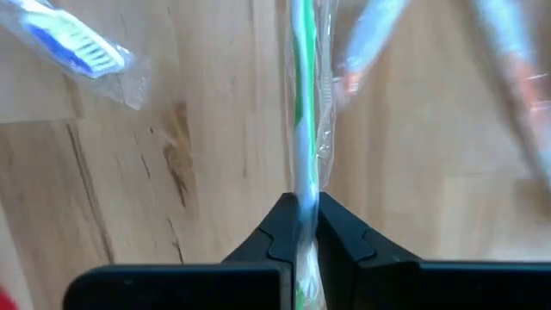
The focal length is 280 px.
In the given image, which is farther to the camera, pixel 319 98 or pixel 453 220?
pixel 453 220

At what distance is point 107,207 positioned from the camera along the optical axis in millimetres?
132

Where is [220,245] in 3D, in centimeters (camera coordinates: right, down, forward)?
(-3.1, 4.7, 14.5)

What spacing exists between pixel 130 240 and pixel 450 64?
0.183 meters

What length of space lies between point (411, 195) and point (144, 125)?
0.467 feet

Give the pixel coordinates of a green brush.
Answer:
(300, 129)

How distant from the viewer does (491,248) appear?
0.563ft

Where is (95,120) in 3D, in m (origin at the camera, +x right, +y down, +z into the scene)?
(-0.082, -0.015, 0.123)

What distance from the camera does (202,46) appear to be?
12.3cm

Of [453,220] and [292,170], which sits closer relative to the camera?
[292,170]

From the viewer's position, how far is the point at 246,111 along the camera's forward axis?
0.432 ft

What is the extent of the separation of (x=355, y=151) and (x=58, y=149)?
0.139 m

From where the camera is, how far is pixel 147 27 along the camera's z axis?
118mm

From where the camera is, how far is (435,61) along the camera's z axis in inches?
5.50

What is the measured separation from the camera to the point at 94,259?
13.6cm

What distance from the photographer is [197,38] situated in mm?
122
